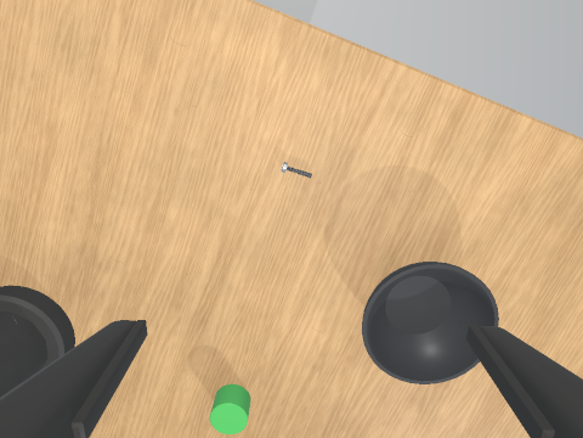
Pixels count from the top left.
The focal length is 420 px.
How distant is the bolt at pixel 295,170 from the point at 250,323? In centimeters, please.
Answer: 13.5 centimeters
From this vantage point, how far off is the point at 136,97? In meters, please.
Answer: 0.300 meters
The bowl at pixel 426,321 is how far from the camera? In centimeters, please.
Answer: 34.4 centimeters
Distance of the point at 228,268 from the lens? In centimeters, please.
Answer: 33.8 centimeters
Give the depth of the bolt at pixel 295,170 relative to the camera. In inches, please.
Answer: 12.2 inches
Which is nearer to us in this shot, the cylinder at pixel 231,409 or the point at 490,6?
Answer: the cylinder at pixel 231,409
